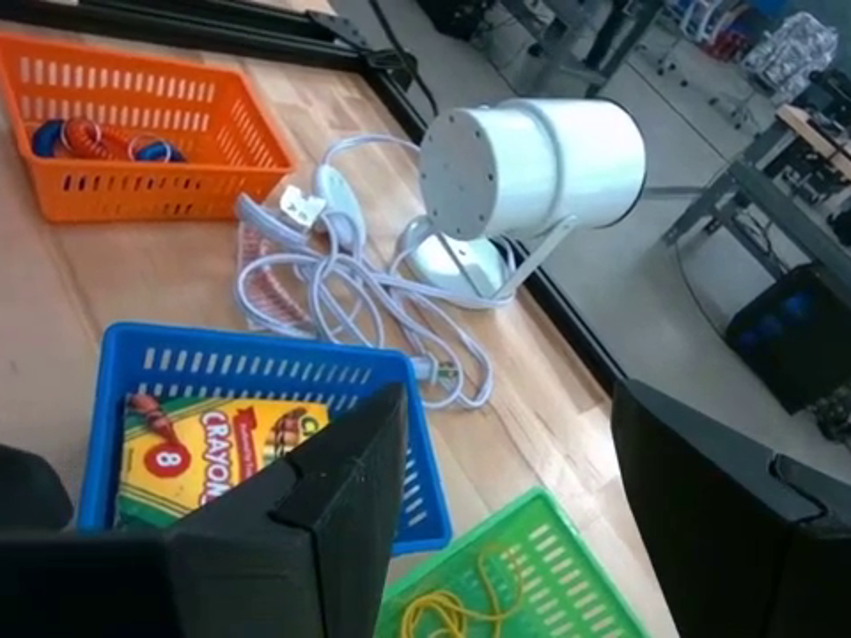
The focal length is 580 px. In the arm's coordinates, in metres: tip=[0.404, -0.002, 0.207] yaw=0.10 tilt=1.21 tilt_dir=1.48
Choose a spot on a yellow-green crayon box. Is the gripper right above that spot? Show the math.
Yellow-green crayon box: pixel (210, 454)
Spot straight below the gripper: below the image
Offset right in the image: about -0.055 m
Offset up in the image: about 0.079 m
Image right, in the arm's axes = (cos(yaw), sin(yaw)) = (cos(0.10), sin(0.10)) = (0.995, 0.100)
Image up, in the arm's axes = (-sin(yaw), cos(yaw)) = (-0.100, 0.995)
Move = offset right * image right + offset up * image up = -0.055 * (0.995, 0.100) + 0.079 * (-0.100, 0.995) = (-0.063, 0.073) m
Goal = tip + move = (0.404, -0.002) + (-0.063, 0.073) = (0.341, 0.071) m
Length of the move = sqrt((-0.063)^2 + 0.073^2) = 0.096 m
Lined up (within 0.02 m)? 0.096 >= 0.02, so no
